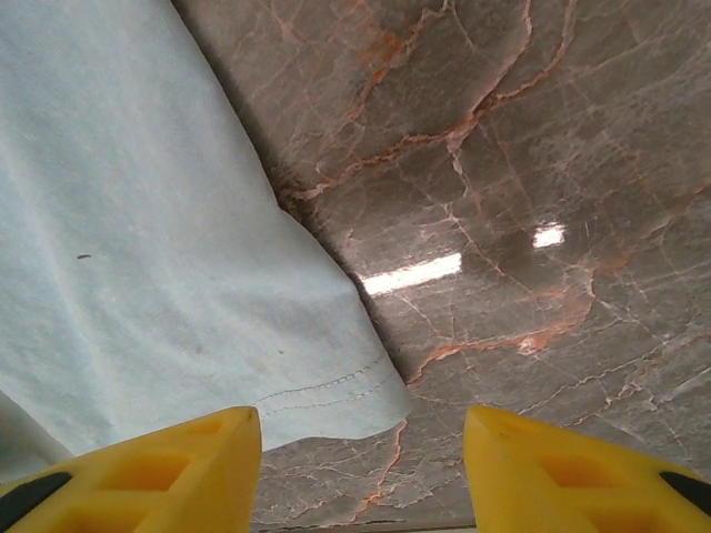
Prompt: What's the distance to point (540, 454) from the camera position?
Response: 6.9 cm.

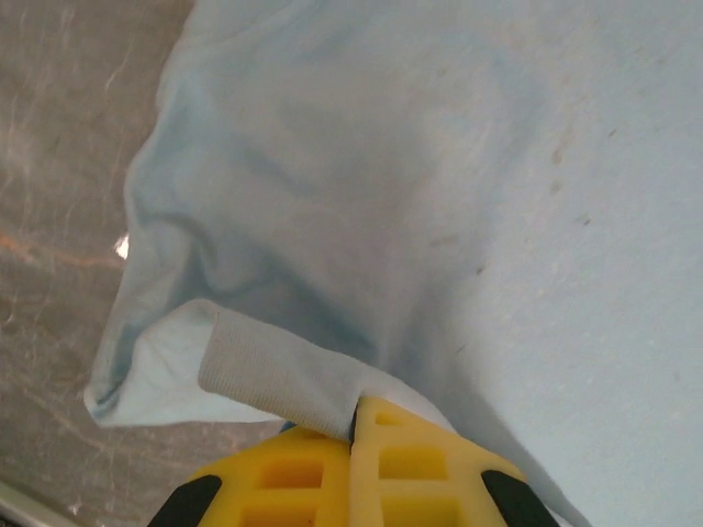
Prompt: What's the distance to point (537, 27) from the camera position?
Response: 18.3 cm.

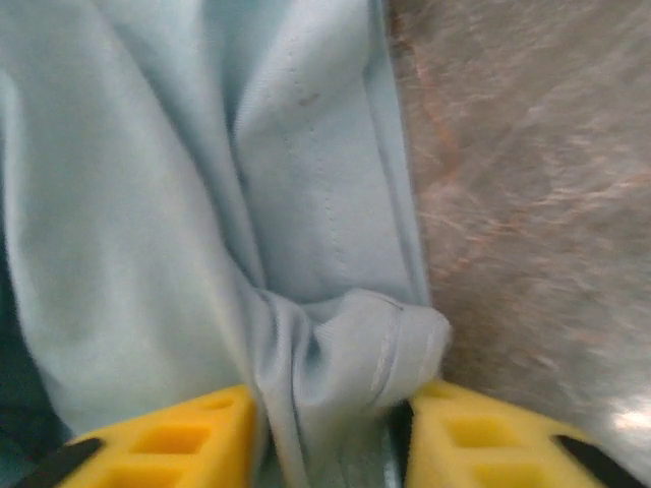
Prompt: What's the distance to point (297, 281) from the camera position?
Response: 9.9 cm.

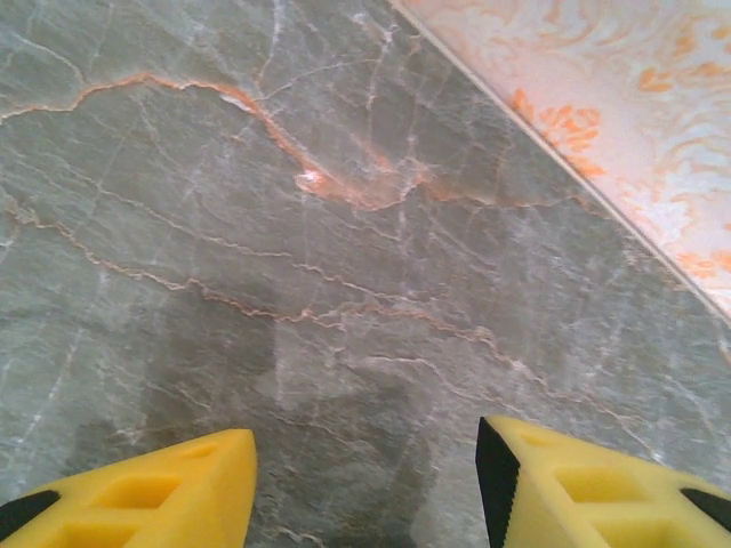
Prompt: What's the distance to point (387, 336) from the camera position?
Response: 10.6 cm.

